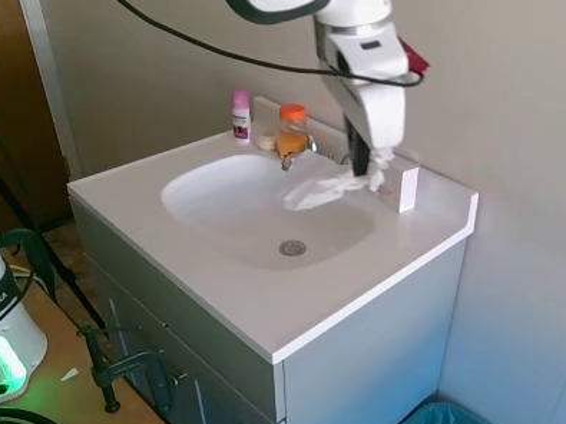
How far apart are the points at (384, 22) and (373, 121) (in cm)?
10.7
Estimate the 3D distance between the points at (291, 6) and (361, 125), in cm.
15.0
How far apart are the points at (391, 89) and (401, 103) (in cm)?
1.9
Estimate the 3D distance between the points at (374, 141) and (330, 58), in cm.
10.3
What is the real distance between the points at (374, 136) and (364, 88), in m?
0.054
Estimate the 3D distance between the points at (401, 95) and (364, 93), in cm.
4.2
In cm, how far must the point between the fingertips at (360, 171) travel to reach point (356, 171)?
1.4
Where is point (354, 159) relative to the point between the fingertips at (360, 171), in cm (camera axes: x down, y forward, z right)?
-1.1, -2.7, -0.8
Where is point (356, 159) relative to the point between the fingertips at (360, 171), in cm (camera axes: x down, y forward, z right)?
-1.1, -3.0, -0.6
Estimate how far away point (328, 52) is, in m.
0.616
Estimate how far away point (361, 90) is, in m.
0.594
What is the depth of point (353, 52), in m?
0.589
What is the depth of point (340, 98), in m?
0.703
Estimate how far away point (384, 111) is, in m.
0.606
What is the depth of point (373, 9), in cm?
58.9
